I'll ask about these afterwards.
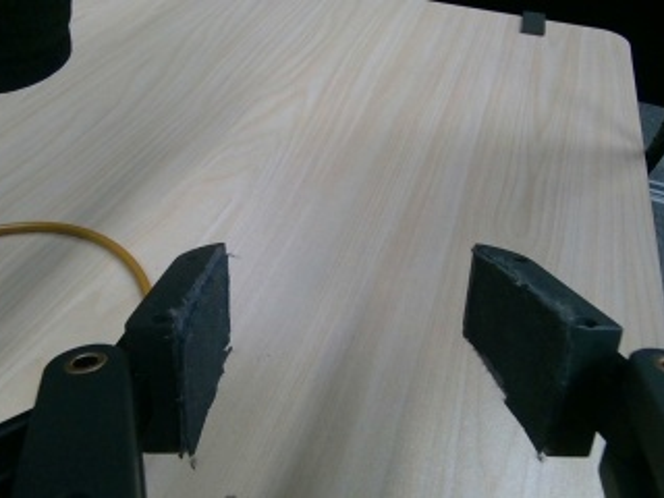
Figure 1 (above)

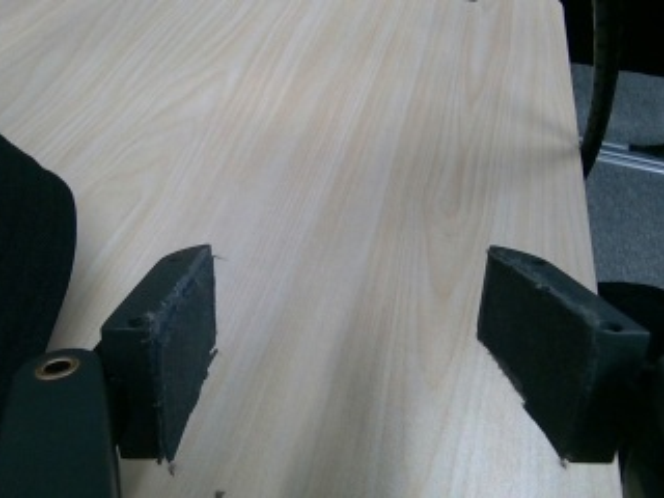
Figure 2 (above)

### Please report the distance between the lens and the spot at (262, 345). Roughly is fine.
about 18cm

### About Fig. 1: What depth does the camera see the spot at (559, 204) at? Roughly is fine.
about 27cm

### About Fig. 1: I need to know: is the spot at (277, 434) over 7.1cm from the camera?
yes

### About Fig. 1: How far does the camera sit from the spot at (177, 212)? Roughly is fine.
about 25cm

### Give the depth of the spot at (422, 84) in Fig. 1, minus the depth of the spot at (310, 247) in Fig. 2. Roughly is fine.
14cm

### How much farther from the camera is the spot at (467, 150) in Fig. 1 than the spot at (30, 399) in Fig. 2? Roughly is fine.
24cm

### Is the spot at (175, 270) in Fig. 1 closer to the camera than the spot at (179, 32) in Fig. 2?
yes

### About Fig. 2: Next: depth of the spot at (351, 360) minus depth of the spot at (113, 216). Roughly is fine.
about -4cm

